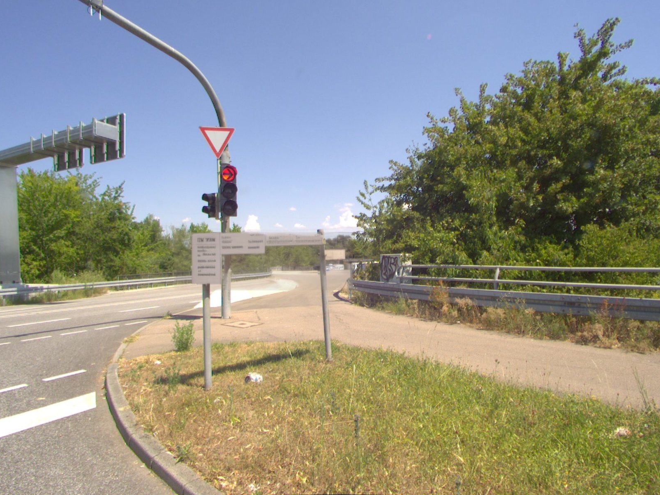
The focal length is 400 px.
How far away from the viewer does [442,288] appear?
8218 millimetres

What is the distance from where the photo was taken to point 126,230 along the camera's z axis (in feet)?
112

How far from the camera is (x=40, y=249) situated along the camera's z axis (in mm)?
28642

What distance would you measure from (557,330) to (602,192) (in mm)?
3874

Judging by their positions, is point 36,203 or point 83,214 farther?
point 83,214

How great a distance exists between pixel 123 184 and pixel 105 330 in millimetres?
28837

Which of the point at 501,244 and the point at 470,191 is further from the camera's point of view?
the point at 470,191

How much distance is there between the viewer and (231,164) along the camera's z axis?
9981mm

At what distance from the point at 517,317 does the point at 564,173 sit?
4250 millimetres

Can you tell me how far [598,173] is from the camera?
8613 mm

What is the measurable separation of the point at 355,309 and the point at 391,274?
52.6 inches

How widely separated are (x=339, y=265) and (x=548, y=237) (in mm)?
6756

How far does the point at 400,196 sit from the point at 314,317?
4.52 m

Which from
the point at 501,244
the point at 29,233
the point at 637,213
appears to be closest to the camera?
the point at 501,244

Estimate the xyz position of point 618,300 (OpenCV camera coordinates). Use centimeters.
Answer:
(515, 90, 712)

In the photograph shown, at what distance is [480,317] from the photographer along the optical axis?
7.54m

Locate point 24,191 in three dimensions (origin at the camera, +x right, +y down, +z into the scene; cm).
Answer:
(-2102, -369, 2832)

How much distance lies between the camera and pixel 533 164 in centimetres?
1037

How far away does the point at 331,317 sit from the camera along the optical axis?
29.5 ft

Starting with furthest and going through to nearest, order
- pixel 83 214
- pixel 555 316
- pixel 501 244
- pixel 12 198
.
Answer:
pixel 83 214 > pixel 12 198 > pixel 501 244 > pixel 555 316

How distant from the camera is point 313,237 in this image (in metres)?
4.99

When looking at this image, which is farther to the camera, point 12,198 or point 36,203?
point 36,203

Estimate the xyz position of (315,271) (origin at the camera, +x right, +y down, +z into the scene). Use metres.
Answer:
(-0.17, 0.28, 4.94)
